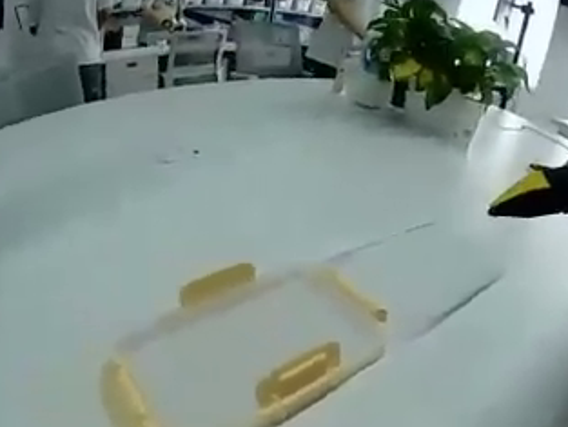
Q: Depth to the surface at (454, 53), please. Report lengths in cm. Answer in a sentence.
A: The surface at (454, 53) appears at a camera distance of 74.3 cm.
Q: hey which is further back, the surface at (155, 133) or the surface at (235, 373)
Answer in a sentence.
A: Given the surface at (155, 133) and the surface at (235, 373), the farther one from the lens is the surface at (155, 133).
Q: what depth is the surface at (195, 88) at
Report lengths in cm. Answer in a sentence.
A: The depth of the surface at (195, 88) is 109.6 cm.
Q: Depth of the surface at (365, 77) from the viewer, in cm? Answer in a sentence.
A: The depth of the surface at (365, 77) is 99.5 cm.
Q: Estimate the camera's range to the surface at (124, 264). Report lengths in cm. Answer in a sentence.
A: The surface at (124, 264) appears at a camera distance of 32.6 cm.
